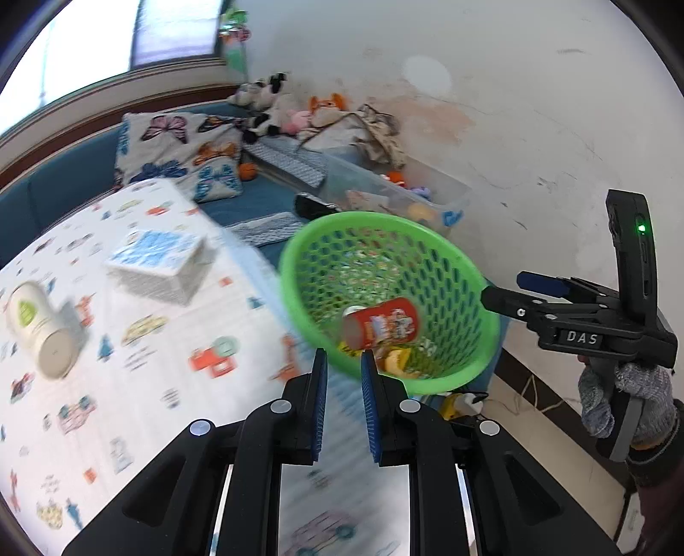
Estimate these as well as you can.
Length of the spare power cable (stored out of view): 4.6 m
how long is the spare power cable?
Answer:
The spare power cable is 4.6 m long.
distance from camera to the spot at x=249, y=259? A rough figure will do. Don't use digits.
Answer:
Eleven inches
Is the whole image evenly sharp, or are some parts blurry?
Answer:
No, it isn't evenly sharp; some parts, like the objects on the left of the table, look blurry.
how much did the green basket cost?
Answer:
Can't tell from the photo.
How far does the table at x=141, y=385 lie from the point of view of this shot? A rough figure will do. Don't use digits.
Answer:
Six inches
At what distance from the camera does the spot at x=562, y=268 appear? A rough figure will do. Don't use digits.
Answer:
Twenty-five inches
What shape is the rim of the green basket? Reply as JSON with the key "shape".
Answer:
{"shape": "round"}
